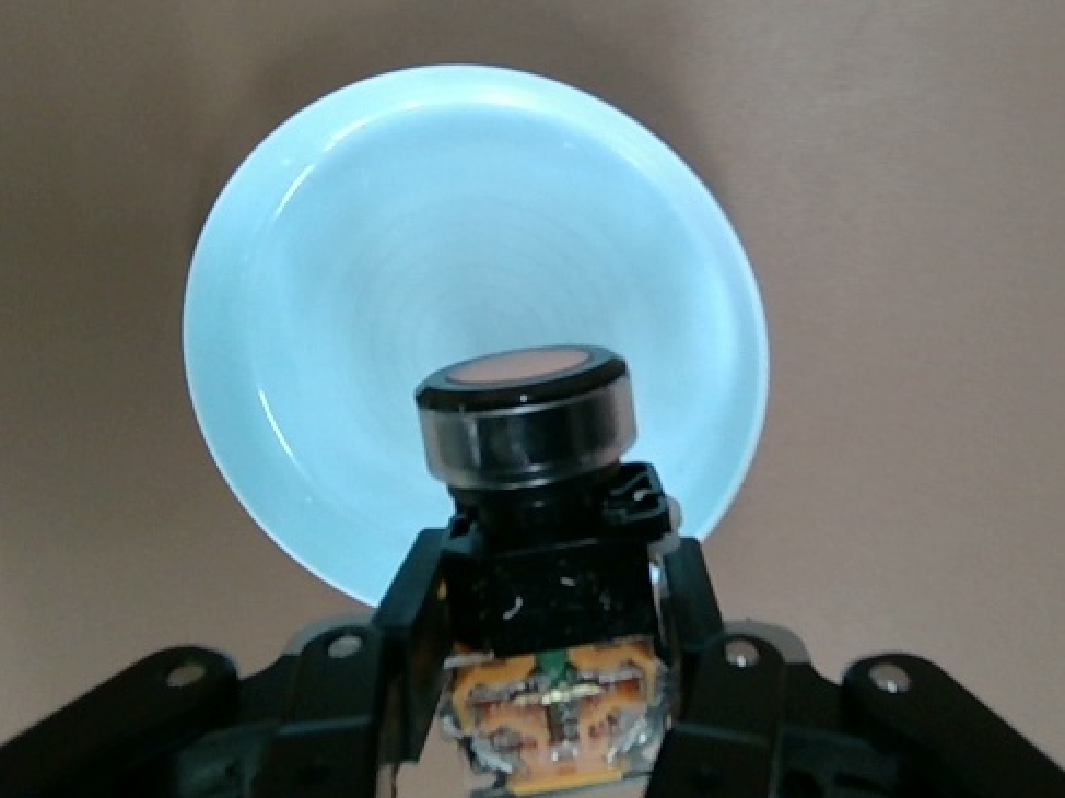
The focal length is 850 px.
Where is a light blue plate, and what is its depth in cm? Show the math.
Position in the image: (438, 217)
Edges: (189, 376), (747, 264)
Apparent size = sqrt((747 - 189)**2 + (376 - 264)**2) = 569 px
Physical size ~ 18.1 cm
Distance = focal length * physical size / apparent size = 850 * 18.1 / 569 = 27.0 cm
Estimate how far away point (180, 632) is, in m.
0.314
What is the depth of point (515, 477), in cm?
13.8
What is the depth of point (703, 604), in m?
0.131
